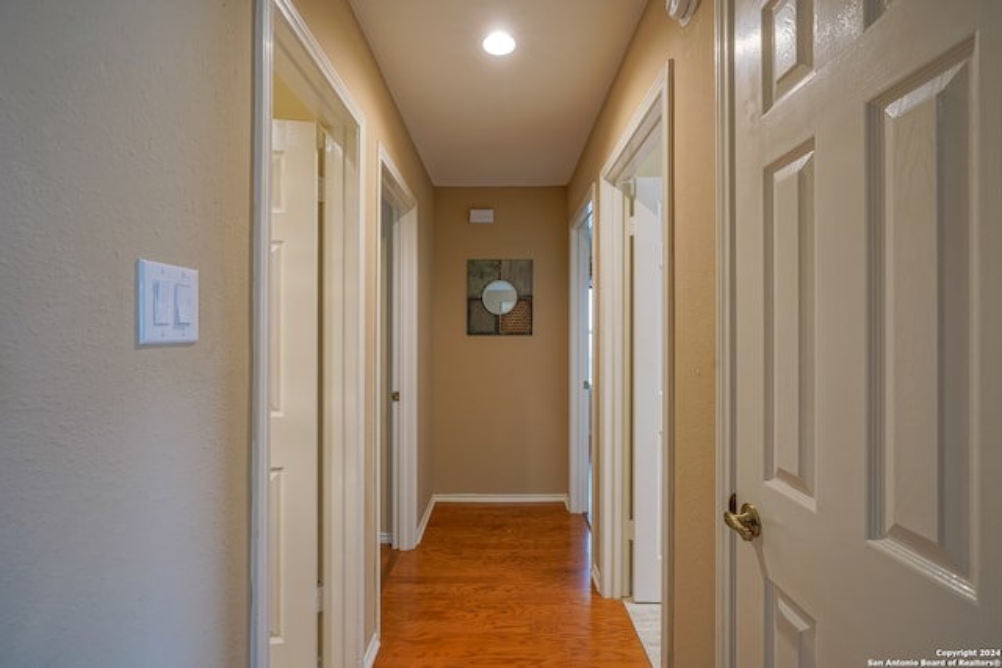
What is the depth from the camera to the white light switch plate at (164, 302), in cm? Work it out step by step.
Edge pixels: (167, 263), (167, 345)
Physical size across the view ≈ 12.9 cm
Size in pixels = 345 - 263 = 82 px
Focal length ≈ 480 px
Depth = focal length · physical size / size in pixels = 480 · 12.9 / 82 = 75.5 cm
